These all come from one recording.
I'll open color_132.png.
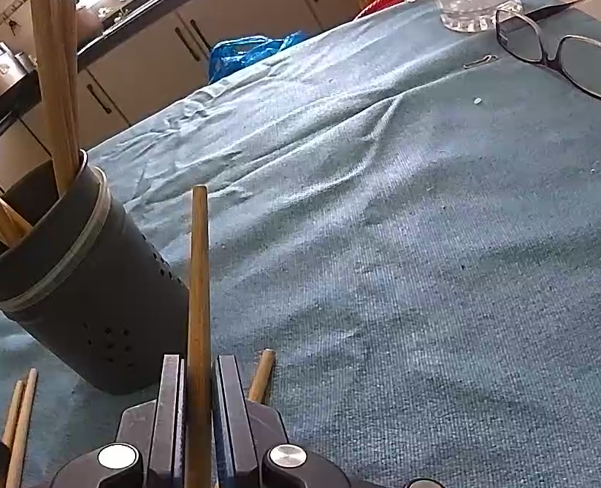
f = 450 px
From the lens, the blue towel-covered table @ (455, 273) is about 18.0 centimeters away.
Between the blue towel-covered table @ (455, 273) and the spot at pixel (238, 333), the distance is 10.3 centimeters.
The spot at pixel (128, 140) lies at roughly 49.0 centimeters from the camera.
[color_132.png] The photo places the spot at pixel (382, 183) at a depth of 24.1 centimeters.
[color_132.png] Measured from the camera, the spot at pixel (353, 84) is 34.6 centimeters away.
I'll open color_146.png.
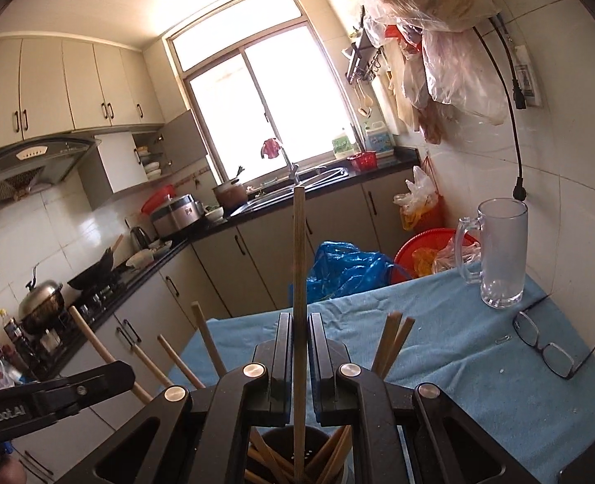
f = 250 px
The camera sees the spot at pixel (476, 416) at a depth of 17.2 centimeters.
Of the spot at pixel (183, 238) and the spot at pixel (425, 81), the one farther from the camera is the spot at pixel (183, 238).
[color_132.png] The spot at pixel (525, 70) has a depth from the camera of 25.9 centimeters.
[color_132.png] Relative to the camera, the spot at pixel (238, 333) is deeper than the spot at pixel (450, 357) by 5.2 centimeters.
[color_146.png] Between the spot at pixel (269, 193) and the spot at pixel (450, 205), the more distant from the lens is the spot at pixel (269, 193).
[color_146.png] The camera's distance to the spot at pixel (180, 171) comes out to 190.7 centimeters.
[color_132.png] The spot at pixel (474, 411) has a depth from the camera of 13.7 centimeters.
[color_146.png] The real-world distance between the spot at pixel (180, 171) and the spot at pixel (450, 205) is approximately 194.2 centimeters.
